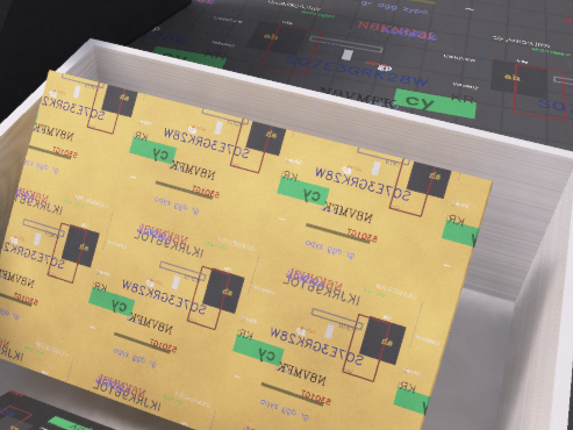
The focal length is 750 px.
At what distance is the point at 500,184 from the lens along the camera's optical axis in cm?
43.1

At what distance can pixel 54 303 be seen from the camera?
0.374 meters

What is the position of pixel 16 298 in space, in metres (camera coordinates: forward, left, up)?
(0.378, 0.139, -0.043)

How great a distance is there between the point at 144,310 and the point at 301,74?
35.9 centimetres

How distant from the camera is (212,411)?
14.01 inches

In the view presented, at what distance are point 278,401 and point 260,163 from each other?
0.113 m

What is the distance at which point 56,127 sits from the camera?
14.87 inches

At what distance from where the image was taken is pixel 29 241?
0.378 m

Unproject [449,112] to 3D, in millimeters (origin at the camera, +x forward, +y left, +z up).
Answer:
(640, -136, 86)

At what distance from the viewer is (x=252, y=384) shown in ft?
1.158

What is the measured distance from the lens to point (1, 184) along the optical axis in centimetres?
40.2

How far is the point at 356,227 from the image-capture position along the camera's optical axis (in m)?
0.347

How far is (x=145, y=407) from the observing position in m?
0.362

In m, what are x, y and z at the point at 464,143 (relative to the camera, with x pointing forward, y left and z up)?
(0.421, -0.098, 0.039)
